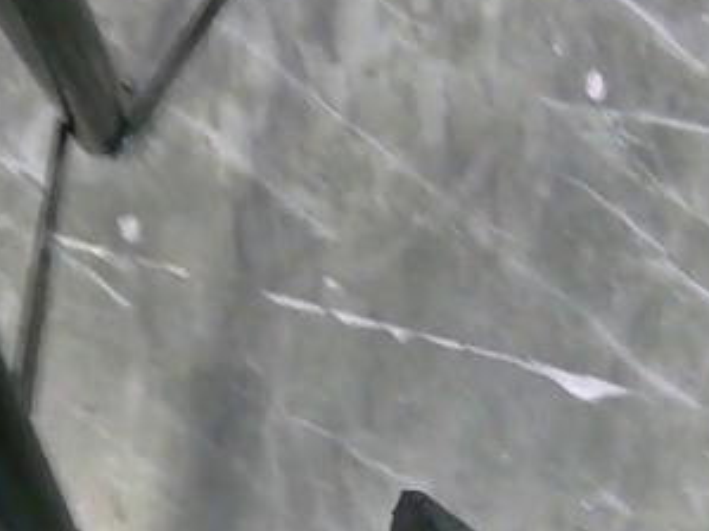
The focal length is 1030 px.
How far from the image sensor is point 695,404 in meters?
0.31

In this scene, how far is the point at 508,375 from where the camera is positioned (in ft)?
1.00

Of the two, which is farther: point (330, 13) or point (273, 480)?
point (330, 13)

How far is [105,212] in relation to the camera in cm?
30.0

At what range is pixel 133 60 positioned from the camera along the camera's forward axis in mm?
308

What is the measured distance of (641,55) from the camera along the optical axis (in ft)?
1.06

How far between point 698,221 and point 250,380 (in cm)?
13.9

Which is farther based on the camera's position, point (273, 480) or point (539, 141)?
point (539, 141)

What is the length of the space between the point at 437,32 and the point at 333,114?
3.9 cm

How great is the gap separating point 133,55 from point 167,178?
38mm

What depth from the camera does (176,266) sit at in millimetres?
300

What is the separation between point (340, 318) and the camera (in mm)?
302

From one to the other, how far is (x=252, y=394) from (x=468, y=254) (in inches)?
2.96

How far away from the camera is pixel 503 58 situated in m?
0.32

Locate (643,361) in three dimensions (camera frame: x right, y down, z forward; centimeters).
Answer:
(8.3, 2.9, 30.9)

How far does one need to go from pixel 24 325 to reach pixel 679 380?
0.630 ft

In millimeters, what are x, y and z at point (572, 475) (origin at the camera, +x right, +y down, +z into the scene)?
(62, 61, 302)

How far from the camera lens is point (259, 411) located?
0.972 ft

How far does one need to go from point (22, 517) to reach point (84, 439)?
16.0 cm

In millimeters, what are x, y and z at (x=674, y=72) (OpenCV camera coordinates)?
(92, -55, 322)
